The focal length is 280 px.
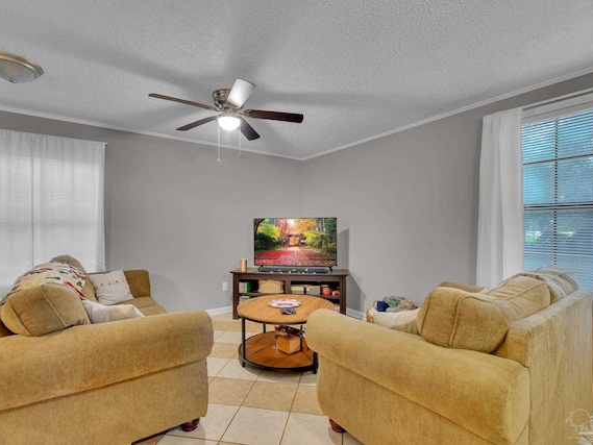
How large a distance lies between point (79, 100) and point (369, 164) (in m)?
3.22

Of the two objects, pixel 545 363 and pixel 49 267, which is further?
pixel 49 267

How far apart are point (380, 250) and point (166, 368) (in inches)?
108

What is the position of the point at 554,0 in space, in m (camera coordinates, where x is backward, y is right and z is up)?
(-1.49, 1.33, 1.15)

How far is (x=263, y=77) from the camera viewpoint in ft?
7.30

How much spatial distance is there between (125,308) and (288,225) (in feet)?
8.15

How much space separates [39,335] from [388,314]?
5.60 ft

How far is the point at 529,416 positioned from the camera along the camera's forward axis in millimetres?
1048

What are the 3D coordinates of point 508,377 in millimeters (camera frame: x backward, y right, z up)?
(-967, 709, -521)

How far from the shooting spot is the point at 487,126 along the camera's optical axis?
2.60 metres

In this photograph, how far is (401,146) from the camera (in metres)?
3.39

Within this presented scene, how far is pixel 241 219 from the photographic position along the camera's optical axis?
423cm

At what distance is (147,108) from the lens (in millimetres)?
2820

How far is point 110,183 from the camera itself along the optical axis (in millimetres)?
3335

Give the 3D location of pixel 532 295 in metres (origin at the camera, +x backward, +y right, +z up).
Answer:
(-1.32, 1.08, -0.33)

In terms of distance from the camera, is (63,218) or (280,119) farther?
(63,218)

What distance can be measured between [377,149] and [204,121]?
2.18 metres

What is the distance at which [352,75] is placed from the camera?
2214 millimetres

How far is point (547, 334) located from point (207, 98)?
110 inches

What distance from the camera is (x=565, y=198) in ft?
7.54

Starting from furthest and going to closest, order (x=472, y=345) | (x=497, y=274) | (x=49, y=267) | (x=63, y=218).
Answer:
1. (x=63, y=218)
2. (x=497, y=274)
3. (x=49, y=267)
4. (x=472, y=345)

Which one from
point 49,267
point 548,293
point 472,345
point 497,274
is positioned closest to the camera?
point 472,345
